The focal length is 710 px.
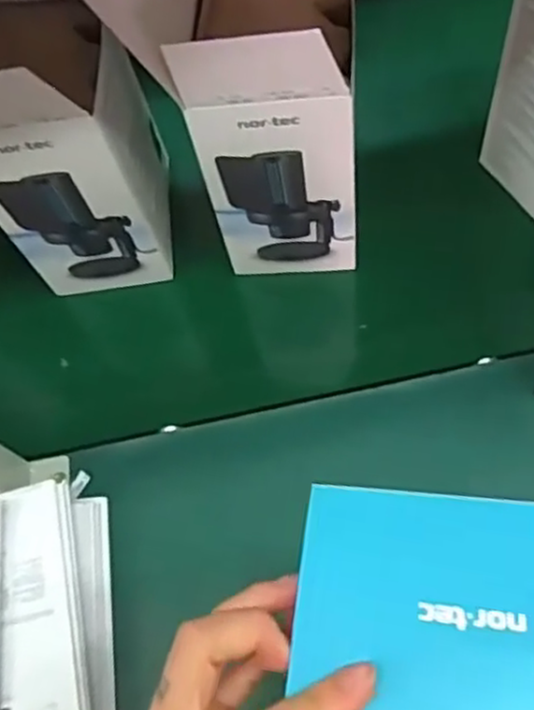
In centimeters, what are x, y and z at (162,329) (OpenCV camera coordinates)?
(-11.9, -3.0, 81.2)

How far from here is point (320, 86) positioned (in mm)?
440

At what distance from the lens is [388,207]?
2.799 feet

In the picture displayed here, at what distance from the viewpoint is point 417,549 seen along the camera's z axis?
319 mm

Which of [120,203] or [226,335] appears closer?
[120,203]

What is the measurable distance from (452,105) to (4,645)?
693mm

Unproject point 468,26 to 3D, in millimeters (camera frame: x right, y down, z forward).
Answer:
(224, -366, 759)

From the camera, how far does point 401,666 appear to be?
0.984 ft

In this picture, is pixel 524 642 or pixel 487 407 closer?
pixel 524 642

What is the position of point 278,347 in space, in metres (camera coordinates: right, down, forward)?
(0.013, -0.010, 0.830)

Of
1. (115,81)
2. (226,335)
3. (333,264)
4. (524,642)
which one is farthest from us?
(226,335)

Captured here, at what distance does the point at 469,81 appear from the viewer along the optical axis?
781 mm

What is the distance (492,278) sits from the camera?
31.38 inches

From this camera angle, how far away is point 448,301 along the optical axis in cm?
82.7

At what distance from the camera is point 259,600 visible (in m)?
0.324

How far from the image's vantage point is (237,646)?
0.294 metres

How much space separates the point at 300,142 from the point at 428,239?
1.251 ft

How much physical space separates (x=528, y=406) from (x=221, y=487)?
10.58 inches

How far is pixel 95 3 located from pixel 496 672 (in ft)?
1.294

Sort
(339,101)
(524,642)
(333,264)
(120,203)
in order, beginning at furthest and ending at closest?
(333,264) → (120,203) → (339,101) → (524,642)

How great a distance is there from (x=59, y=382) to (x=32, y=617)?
373 mm

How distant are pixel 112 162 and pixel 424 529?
34.7cm

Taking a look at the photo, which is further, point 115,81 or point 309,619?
point 115,81
